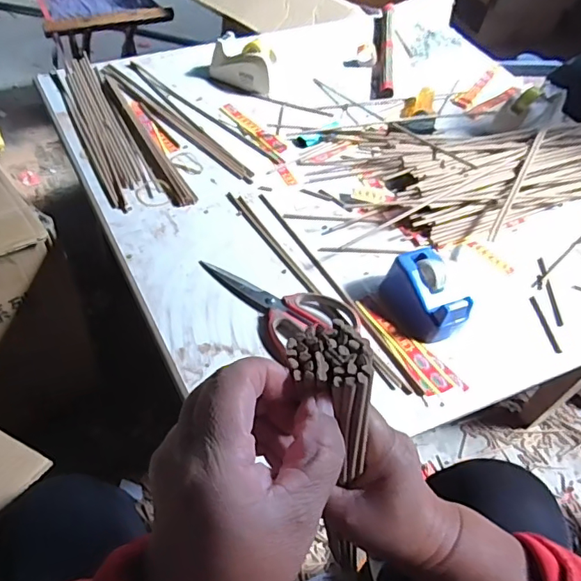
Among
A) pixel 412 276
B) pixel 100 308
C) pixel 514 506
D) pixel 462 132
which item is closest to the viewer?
pixel 514 506

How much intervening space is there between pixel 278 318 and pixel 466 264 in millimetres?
271

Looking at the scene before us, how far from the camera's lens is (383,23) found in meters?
1.093

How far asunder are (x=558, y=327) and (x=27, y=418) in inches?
31.38

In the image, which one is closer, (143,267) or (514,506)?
(514,506)

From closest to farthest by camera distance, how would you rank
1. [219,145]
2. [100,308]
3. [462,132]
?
[219,145] < [462,132] < [100,308]

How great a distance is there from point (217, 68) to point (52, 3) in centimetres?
71.5

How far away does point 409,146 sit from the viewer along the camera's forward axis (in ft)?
2.665

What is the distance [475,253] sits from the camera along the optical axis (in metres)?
0.717

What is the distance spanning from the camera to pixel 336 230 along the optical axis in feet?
2.290

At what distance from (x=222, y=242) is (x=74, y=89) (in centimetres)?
39.6

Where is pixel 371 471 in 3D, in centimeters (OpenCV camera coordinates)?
(4.3, 9.9, 27.2)

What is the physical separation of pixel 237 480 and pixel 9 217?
0.657m

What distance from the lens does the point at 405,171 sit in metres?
0.762

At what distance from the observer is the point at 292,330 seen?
57.7cm

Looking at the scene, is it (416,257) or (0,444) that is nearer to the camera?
(0,444)

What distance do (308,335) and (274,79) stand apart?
76.9 cm

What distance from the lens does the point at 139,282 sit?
593 millimetres

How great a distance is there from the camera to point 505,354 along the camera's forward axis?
0.618 m

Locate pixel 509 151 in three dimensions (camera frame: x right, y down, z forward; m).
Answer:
(0.295, -0.182, 0.807)

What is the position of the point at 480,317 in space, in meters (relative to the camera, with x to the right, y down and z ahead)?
(0.223, 0.039, 0.654)

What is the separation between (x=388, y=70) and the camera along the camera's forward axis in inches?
37.69
